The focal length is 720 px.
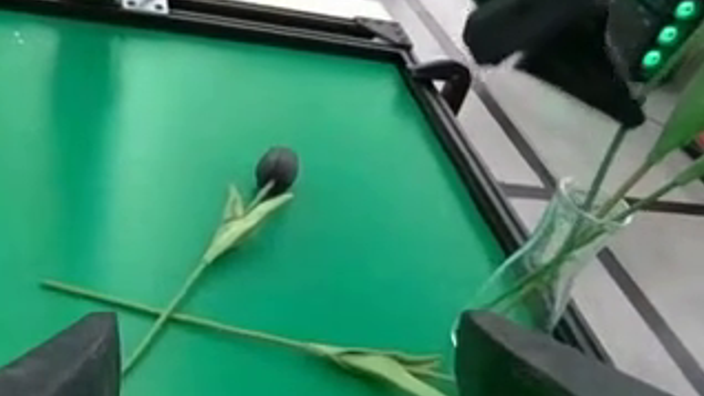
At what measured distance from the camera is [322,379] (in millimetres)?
466

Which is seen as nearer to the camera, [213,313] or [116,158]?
[213,313]

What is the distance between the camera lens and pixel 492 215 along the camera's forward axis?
2.223 feet

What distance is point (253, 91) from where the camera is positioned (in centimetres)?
73.2

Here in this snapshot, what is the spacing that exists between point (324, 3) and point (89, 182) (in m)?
0.51

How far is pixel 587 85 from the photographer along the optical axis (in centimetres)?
42.2

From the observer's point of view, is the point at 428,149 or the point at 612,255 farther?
the point at 612,255

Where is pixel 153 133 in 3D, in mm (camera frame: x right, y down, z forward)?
(-176, -57, 618)

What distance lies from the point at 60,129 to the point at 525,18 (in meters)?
0.40

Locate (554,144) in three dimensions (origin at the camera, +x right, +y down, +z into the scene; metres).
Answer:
(0.778, -0.206, 3.030)

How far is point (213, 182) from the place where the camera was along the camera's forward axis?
0.59 m

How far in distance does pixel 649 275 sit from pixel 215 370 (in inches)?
92.42

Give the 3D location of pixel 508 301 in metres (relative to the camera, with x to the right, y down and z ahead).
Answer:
(0.103, 0.071, 0.508)

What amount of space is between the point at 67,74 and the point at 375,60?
0.37 meters

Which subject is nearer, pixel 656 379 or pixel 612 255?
pixel 656 379

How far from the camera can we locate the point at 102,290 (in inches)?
18.10

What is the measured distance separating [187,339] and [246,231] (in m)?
0.11

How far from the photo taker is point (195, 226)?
542 mm

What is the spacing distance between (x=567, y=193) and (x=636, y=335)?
76.66 inches

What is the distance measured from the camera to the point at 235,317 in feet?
1.58

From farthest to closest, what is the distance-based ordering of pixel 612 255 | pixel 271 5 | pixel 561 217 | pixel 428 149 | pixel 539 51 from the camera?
pixel 612 255 > pixel 271 5 > pixel 428 149 > pixel 561 217 > pixel 539 51

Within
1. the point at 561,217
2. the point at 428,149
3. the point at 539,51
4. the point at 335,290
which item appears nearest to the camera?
the point at 539,51

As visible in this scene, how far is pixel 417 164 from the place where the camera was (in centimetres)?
72.0
